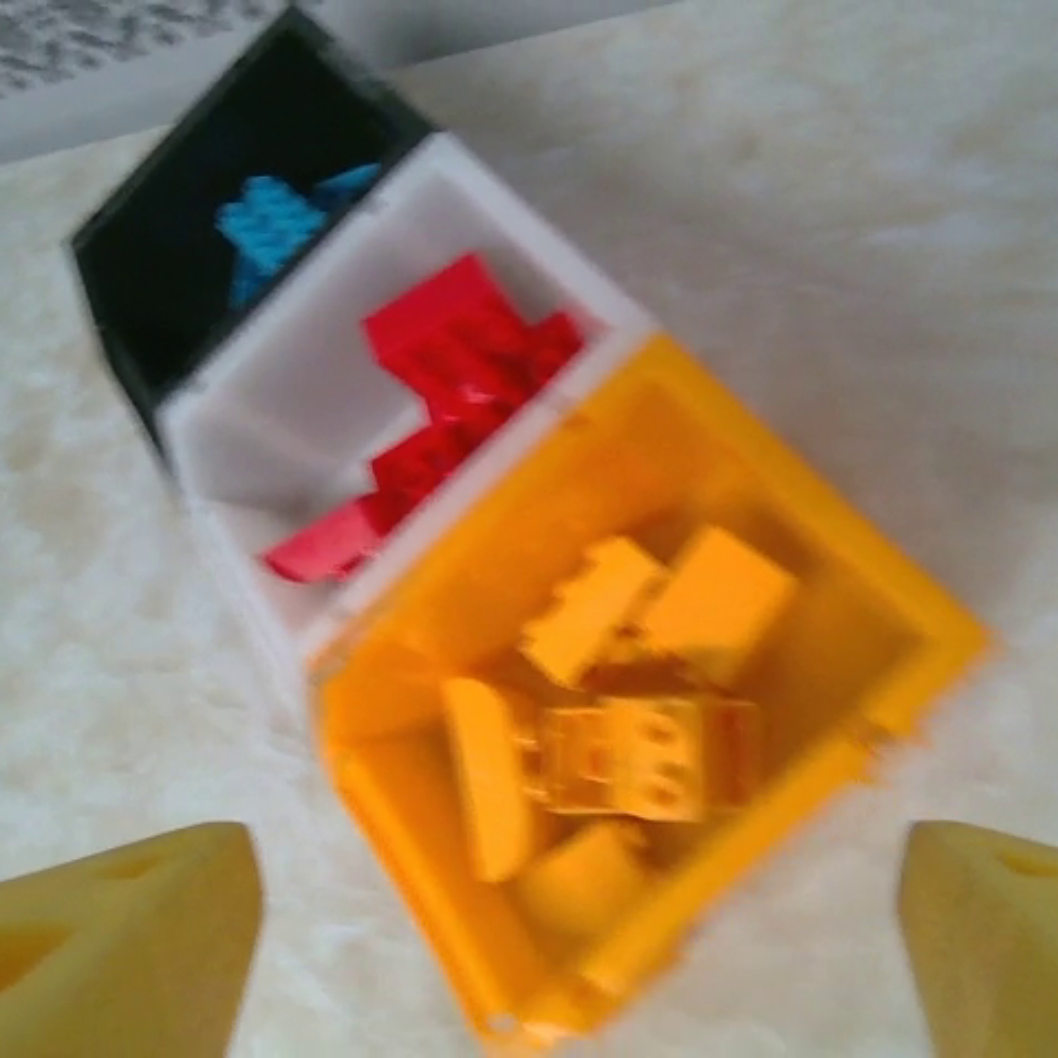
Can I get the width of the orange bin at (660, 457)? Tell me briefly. 118 mm wide.
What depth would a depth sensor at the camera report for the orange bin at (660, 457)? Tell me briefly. It's roughly 271 mm from the lens.
